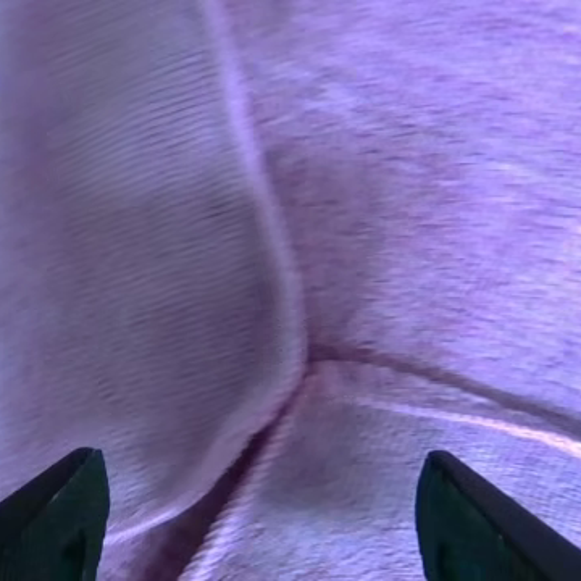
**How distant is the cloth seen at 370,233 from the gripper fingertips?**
6.9 cm

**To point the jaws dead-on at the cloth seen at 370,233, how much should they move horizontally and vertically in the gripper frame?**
right 2.9 cm / up 2.7 cm

